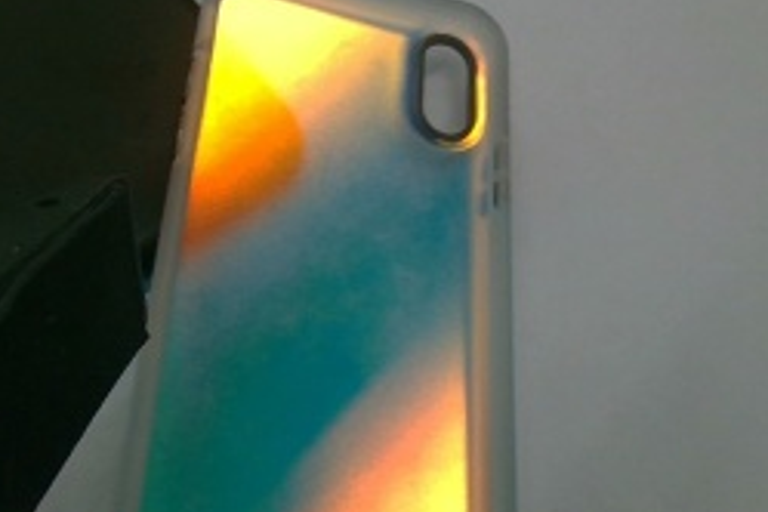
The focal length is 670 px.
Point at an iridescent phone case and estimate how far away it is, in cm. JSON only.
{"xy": [340, 294], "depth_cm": 14.8}
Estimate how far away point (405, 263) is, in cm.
15.5
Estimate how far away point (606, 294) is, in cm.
16.7
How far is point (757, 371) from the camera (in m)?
0.169
